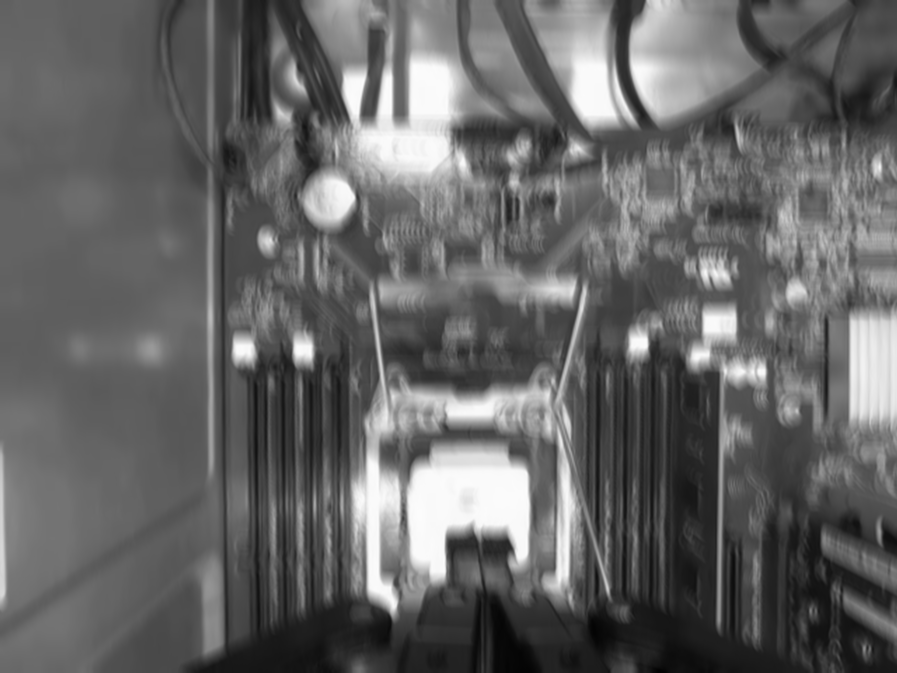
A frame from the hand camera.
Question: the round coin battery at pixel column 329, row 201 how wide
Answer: roughly 20 millimetres

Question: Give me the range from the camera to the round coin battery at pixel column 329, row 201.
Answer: About 200 millimetres from the camera.

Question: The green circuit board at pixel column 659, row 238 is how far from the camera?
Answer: Somewhere near 208 millimetres.

